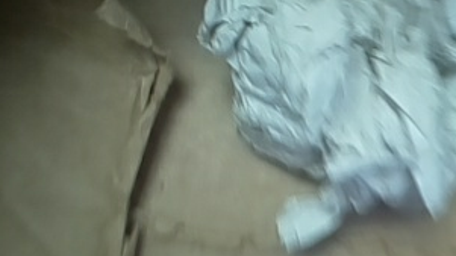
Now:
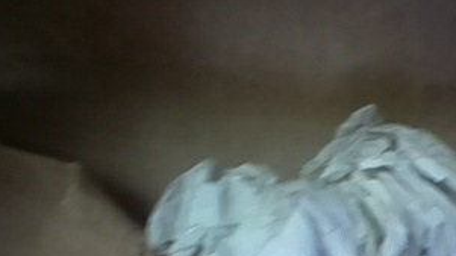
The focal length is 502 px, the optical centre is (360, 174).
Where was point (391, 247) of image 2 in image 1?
[391, 21]
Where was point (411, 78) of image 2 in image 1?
out of view
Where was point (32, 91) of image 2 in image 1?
out of view
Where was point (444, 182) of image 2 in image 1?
out of view
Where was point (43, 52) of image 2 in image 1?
out of view
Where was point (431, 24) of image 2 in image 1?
out of view
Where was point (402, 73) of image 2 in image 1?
out of view
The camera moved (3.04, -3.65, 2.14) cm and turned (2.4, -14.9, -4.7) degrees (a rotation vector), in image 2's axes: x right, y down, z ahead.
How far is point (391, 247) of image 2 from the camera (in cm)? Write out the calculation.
Match in image 1: (391, 21)
Lens distortion: small
With the camera's turn undone = (391, 21) rotated by (-2.4, 14.9, 4.7) degrees = (538, 45)
Disparity in y = 45 - 247 = -202 px
Pixels from centre = 45 - 174 = -129 px
Depth = (focal length × move down - pixels from centre × move ahead) / disparity = (502 × (-3.65) - (-129) × 2.14) / (-202) = (-1832.3 - (-276.06)) / (-202) = -1556.24 / (-202) = 7.7 cm
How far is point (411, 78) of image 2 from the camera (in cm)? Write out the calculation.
Match in image 1: out of view, so can't triangulate
Depth ≈ 10.0 cm
